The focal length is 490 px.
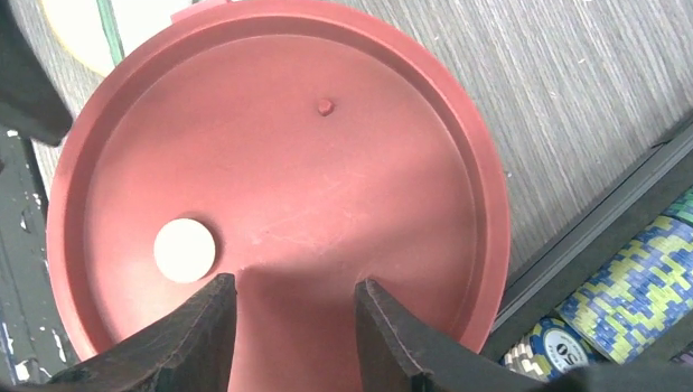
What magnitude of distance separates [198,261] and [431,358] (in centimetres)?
9.2

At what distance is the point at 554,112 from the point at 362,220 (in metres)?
0.201

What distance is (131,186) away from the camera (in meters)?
0.159

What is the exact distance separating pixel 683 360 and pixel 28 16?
1.530 feet

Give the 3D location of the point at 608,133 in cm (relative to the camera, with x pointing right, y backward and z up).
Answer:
(15.2, -29.9, 3.6)

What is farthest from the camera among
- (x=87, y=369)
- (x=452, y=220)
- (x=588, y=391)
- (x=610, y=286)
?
(x=610, y=286)

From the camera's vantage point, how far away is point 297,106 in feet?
0.515

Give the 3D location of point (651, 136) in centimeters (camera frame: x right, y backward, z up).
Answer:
(17.5, -29.7, 3.4)

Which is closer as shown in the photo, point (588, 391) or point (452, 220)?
point (588, 391)

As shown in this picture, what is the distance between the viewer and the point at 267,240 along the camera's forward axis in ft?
0.505

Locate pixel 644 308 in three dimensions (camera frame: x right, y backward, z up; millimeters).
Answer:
(133, -225, -51)

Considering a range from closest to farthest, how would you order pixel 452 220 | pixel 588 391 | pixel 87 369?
pixel 588 391
pixel 87 369
pixel 452 220

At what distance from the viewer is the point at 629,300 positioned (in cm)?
22.7

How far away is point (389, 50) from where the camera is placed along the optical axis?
0.148m

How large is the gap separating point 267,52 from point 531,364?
18.9 centimetres

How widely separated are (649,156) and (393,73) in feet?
0.627

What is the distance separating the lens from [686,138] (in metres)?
0.249

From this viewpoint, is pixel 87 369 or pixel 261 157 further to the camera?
pixel 261 157

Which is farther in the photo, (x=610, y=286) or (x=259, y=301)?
(x=610, y=286)

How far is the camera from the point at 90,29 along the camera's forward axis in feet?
1.052

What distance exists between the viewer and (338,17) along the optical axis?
15.0cm

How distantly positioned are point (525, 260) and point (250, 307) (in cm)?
20.0

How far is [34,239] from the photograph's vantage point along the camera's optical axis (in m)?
0.335
